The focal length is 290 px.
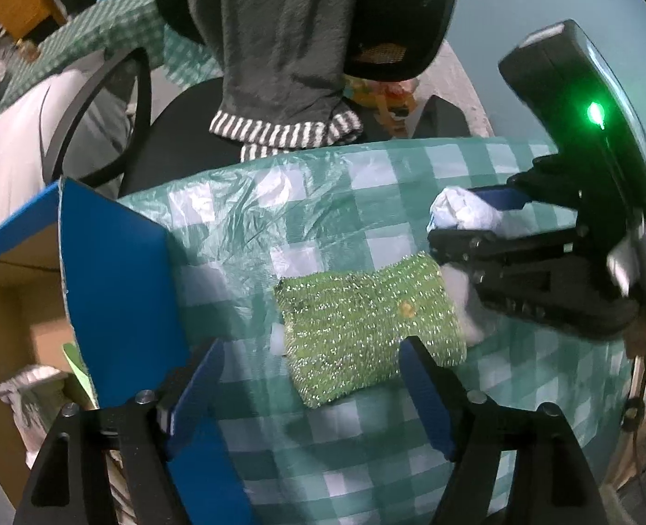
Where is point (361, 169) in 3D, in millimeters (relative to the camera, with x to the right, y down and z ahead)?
(30, -71, 208)

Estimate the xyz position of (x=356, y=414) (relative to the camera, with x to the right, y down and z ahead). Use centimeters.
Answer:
(2.5, 11.1, 18.8)

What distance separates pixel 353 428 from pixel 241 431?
8.5 cm

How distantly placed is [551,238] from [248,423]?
22.1 cm

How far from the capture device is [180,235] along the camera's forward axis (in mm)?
194

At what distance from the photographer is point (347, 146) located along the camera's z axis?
0.696 feet

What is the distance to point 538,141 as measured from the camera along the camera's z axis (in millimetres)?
229

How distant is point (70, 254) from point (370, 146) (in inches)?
8.30

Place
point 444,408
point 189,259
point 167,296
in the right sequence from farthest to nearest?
1. point 189,259
2. point 167,296
3. point 444,408

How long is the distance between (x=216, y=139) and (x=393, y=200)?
373 millimetres

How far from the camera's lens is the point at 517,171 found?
22.0 centimetres

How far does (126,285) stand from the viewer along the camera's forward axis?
0.123 m

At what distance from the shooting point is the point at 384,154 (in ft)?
0.689

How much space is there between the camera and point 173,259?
19.1 cm

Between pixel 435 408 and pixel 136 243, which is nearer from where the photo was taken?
pixel 435 408

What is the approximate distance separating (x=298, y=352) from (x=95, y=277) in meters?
0.120

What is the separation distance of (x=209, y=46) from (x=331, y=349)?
0.510 m

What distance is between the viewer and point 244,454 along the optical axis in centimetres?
17.8

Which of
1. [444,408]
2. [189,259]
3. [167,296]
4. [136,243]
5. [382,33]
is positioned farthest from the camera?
[382,33]

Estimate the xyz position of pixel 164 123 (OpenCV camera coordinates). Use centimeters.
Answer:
(-30.2, -27.0, 43.7)

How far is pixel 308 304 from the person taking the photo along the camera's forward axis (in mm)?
169

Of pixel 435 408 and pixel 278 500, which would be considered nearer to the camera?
pixel 435 408

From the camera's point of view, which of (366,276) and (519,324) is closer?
(366,276)
